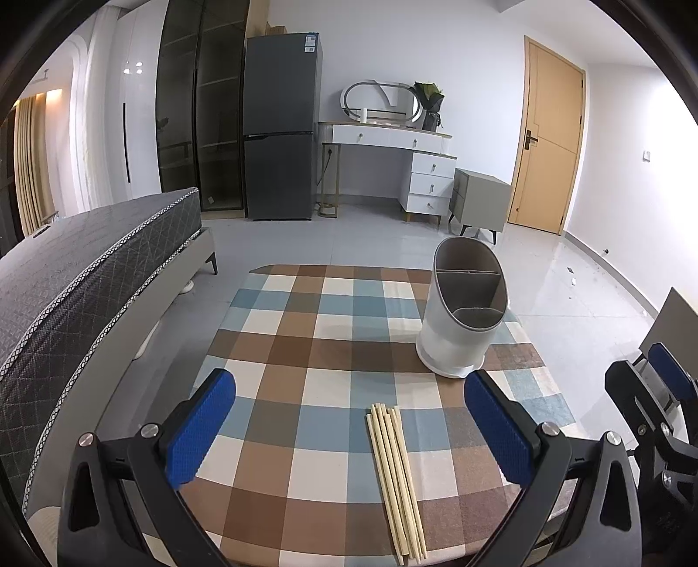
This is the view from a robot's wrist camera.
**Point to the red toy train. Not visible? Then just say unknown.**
unknown

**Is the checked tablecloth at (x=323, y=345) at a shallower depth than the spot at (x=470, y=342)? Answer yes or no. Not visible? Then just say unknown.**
No.

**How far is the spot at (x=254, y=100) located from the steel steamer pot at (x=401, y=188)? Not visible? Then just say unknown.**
unknown

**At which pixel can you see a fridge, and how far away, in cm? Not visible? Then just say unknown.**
(x=279, y=127), 145.5 cm

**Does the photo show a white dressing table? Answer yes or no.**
Yes.

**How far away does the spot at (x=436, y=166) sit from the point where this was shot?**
169.6 cm.

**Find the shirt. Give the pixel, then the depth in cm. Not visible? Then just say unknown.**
unknown

